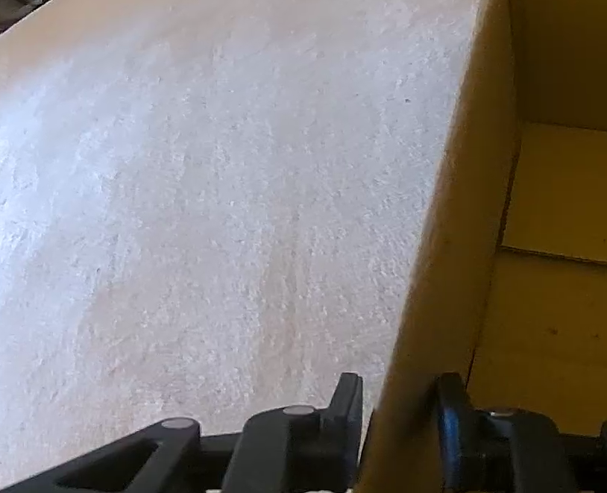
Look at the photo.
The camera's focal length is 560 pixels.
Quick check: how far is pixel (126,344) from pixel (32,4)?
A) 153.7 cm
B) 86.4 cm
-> A
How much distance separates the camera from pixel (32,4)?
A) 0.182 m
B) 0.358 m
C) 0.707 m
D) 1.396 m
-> D
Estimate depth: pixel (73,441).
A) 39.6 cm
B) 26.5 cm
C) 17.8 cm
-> B
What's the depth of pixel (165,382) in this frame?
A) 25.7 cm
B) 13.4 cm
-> A
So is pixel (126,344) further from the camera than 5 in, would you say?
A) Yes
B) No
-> A
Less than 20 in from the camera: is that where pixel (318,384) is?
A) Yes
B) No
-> A
